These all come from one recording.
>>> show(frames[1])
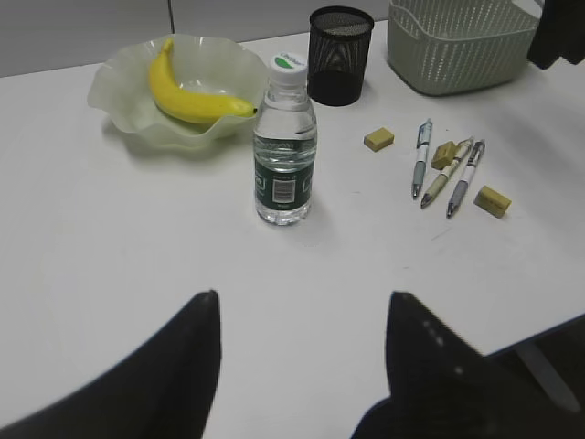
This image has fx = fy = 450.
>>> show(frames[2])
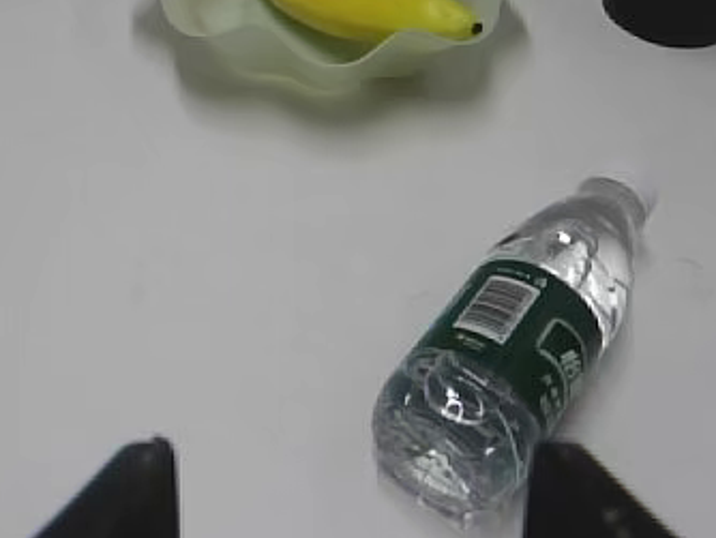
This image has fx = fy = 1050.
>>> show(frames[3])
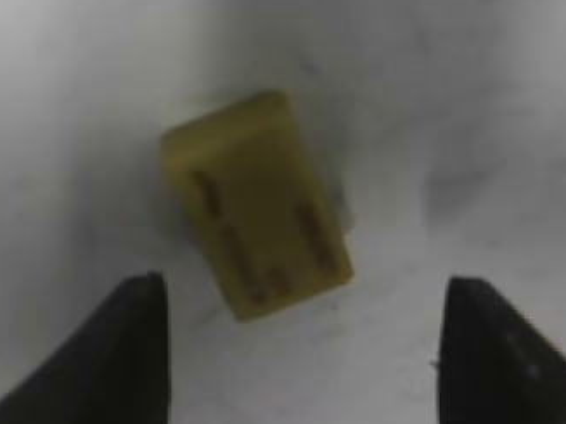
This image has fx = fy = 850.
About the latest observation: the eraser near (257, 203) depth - 13.9 centimeters
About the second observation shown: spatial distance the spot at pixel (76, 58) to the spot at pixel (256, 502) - 27.2 centimeters
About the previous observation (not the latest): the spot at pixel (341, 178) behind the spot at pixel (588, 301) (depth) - 9.8 centimeters
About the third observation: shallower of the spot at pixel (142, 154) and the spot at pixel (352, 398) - The spot at pixel (142, 154)
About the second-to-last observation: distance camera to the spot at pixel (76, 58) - 54.2 centimeters
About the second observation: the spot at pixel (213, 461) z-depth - 39.4 centimeters
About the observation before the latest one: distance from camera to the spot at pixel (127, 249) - 45.9 centimeters
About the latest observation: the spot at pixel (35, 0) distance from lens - 12.8 centimeters
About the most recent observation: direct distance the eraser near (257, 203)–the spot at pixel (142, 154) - 2.1 centimeters
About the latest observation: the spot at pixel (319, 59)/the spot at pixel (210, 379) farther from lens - The spot at pixel (210, 379)
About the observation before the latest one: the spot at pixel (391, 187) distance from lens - 49.6 centimeters
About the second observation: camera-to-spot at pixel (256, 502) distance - 38.5 centimeters
